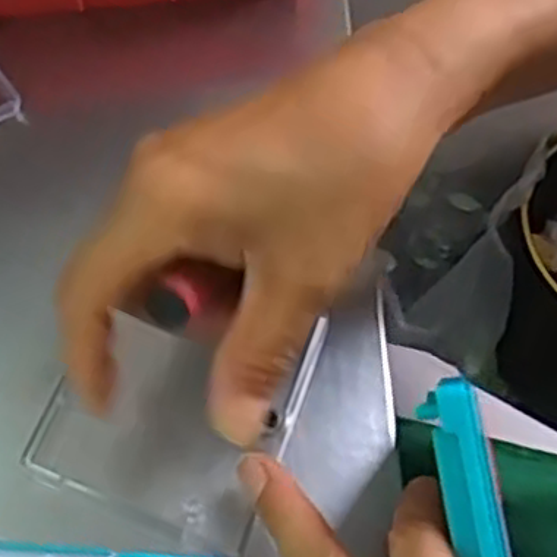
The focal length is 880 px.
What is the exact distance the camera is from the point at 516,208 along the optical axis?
0.899 meters

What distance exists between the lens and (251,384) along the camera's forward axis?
0.260 meters

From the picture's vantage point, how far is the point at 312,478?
1.061ft

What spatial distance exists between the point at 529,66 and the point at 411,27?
0.043m

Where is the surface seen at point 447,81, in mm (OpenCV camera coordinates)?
(47, -56, 254)

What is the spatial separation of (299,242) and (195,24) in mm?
234

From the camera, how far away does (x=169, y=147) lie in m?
0.249

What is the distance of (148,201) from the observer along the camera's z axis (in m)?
0.241

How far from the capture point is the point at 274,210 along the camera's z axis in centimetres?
24.2

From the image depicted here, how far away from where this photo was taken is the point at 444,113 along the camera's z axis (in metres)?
0.258

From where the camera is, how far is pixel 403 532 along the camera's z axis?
268 mm

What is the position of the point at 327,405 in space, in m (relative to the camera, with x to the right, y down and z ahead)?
(0.017, 0.046, 0.336)

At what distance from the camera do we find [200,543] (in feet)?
1.021

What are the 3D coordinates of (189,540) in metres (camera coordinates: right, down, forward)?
(-0.032, 0.089, 0.312)

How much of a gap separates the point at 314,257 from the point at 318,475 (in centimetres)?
10.7
